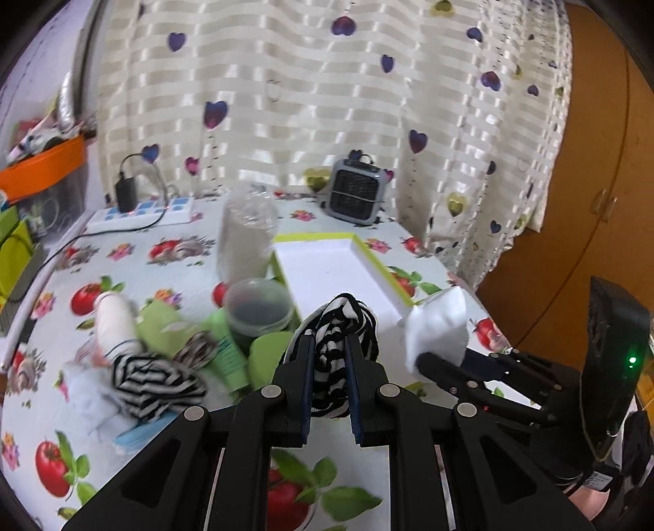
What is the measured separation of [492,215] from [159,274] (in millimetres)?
1019

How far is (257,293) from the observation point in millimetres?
250

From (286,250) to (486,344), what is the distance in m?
0.36

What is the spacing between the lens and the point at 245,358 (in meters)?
0.23

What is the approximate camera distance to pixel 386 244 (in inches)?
20.08

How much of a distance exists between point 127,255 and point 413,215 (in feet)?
2.32

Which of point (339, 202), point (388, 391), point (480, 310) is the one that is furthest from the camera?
point (339, 202)

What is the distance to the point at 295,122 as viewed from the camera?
1.632 ft

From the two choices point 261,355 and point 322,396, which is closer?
point 322,396

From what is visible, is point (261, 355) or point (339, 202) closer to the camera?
point (261, 355)

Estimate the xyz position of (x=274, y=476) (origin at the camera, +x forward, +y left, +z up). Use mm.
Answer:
(162, 45, -171)

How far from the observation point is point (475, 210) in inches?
32.79

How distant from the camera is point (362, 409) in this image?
0.07 m

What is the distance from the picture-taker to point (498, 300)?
0.91m

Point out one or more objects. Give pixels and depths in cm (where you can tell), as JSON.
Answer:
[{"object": "black-and-white striped sock", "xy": [341, 327], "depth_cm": 12.2}, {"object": "green lidded tub", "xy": [260, 306], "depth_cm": 23.7}, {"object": "white cloth", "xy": [86, 392]}, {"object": "rolled white sock", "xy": [115, 323], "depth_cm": 18.5}]

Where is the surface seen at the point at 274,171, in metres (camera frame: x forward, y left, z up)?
(0.568, 0.127, 0.260)

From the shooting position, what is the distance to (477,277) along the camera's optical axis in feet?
3.03

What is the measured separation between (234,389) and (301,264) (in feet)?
0.76
